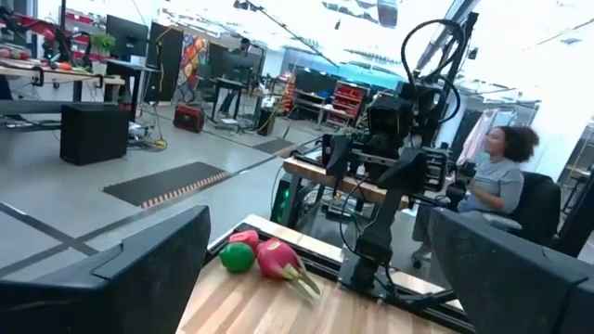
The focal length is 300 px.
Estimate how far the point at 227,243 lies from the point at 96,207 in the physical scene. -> About 2.08 m.
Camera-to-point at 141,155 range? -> Maybe 3.59 m.
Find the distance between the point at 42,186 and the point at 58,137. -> ~1.29 m
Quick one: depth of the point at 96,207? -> 2.34 m from the camera.
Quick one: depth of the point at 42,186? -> The point at 42,186 sits about 2.42 m away.
